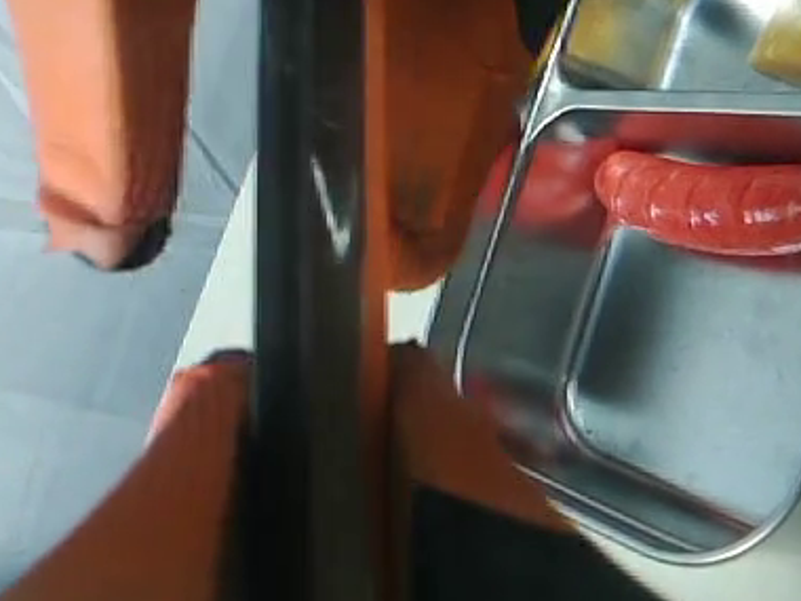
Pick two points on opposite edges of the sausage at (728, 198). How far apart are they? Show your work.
Actual size ≈ 2.7 cm
Edge pixels: (724, 253), (731, 167)
Size in pixels = √((731 - 724)² + (253 - 167)²) = 86 px
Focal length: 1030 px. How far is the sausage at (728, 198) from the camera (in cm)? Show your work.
Distance from the camera = focal length × actual size / size in pixels = 1030 × 2.7 / 86 = 32.3 cm
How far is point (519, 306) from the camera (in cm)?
37.1
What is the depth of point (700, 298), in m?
0.35
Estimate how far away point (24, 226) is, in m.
0.65
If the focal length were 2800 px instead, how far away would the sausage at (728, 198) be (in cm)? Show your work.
Distance from the camera = focal length × actual size / size in pixels = 2800 × 2.7 / 86 = 87.9 cm
